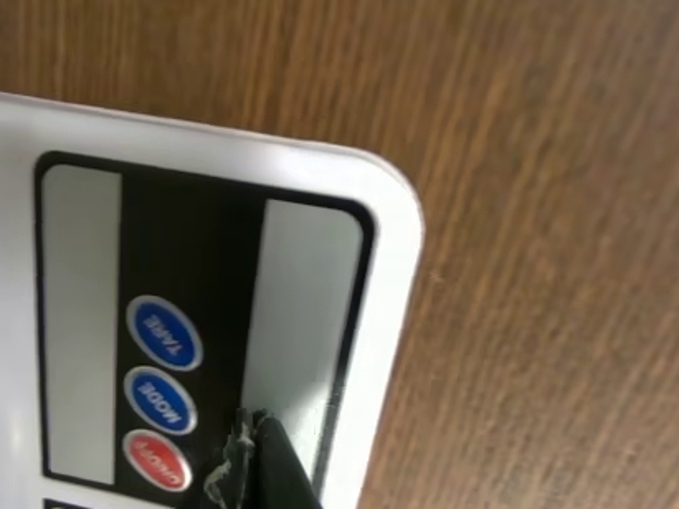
**Question:** Which way is the blue button seen at (161, 402), left or right of the gripper jaws?
**Answer:** left

**Question:** So if I just push forward from here, do I pass within 20 millimetres of the scale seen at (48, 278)? True or false?
**Answer:** false

**Question:** What planar move lines the claw up with the red button seen at (154, 455), no forward motion, in mm?
**Answer:** 20 millimetres to the left; 7 millimetres down

